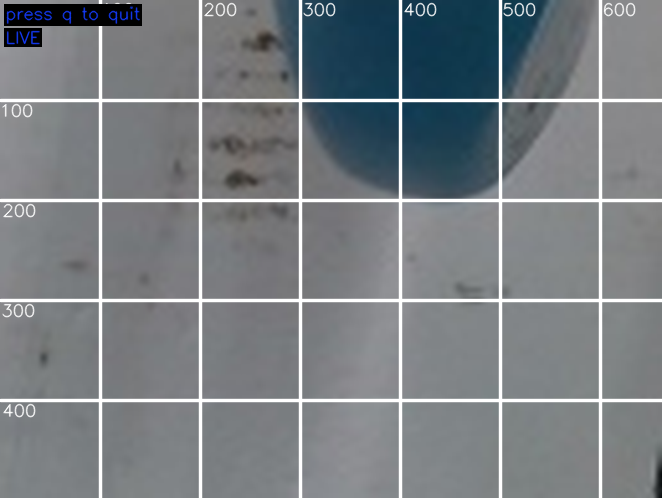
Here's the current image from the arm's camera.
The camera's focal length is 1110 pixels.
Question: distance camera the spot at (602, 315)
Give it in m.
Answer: 0.348 meters

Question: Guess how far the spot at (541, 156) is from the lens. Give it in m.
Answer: 0.356 meters

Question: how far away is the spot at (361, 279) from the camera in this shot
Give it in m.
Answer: 0.353 meters

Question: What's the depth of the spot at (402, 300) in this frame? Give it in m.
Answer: 0.351 meters

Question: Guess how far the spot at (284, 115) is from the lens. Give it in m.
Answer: 0.361 meters

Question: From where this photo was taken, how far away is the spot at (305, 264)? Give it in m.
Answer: 0.354 meters

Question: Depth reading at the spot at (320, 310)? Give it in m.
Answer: 0.352 meters

